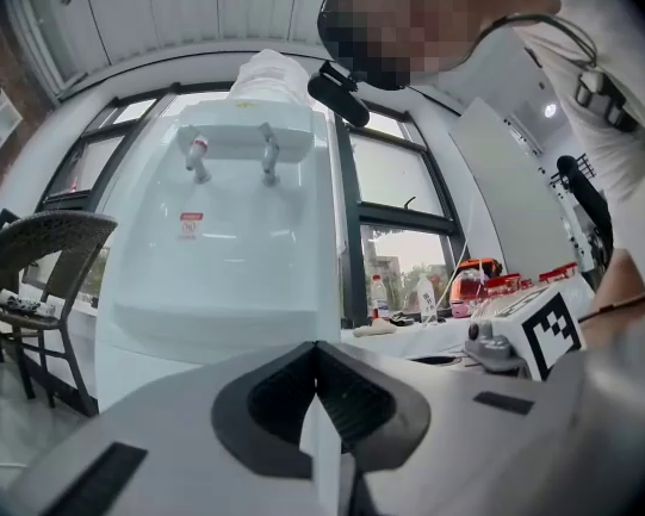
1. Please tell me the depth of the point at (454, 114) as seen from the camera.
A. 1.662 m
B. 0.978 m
A
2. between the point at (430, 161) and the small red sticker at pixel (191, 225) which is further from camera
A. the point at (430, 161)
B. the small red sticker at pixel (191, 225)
A
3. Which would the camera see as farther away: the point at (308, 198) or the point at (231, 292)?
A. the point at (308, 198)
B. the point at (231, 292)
A
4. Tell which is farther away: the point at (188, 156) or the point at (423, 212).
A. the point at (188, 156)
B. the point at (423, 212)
B
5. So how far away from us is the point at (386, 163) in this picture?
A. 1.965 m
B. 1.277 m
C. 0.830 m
B
